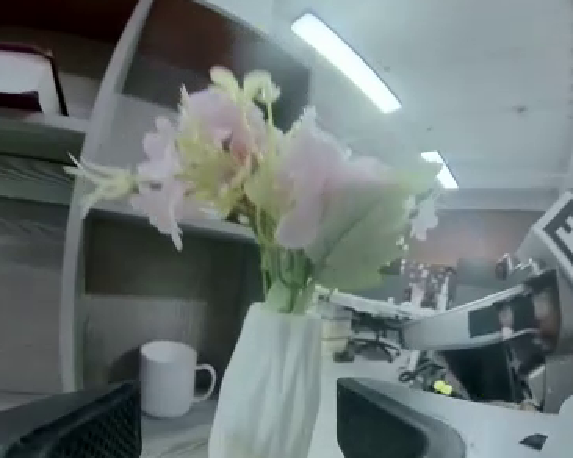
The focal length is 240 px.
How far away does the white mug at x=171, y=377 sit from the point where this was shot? 251 millimeters.
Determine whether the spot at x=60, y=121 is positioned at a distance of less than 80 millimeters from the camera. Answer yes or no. No.
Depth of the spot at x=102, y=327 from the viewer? 251 millimeters.
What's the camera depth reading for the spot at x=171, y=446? 196 millimeters.
